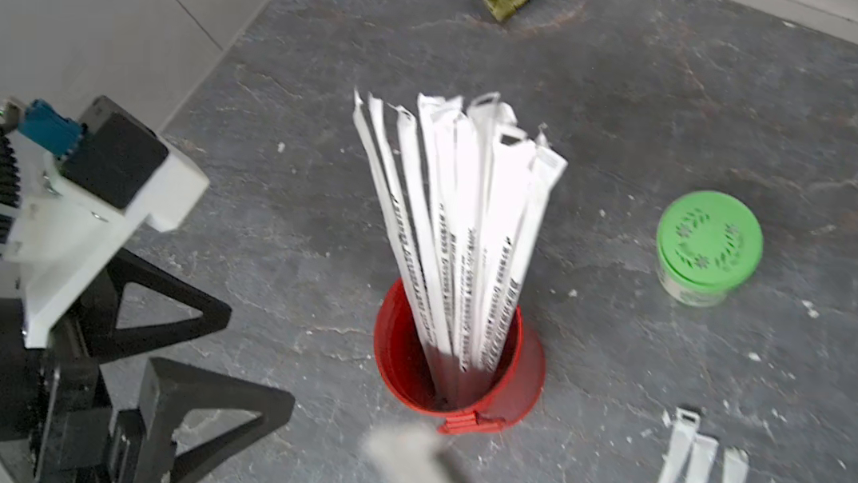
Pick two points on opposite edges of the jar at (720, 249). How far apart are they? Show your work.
Physical span ≈ 6.8 cm
Opposite edges: (657, 249), (762, 249)
Span in the image = 762 − 657 = 105 px
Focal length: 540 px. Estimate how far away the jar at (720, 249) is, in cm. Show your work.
Distance = focal length × physical span / span in the image = 540 × 6.8 / 105 = 35.0 cm
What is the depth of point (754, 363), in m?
0.384
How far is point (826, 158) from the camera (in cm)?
41.8
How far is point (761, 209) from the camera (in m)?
0.417
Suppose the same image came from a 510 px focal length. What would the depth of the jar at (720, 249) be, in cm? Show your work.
Distance = focal length × physical span / span in the image = 510 × 6.8 / 105 = 33.0 cm
